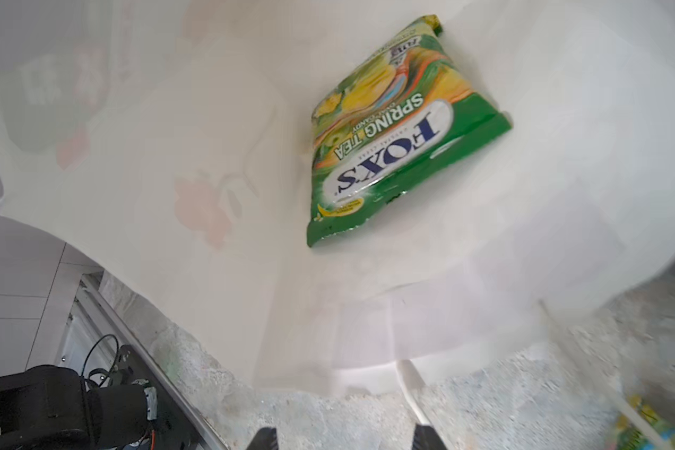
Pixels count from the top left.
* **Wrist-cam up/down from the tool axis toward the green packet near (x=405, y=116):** up
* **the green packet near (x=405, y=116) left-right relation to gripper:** right
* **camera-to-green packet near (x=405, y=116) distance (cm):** 23
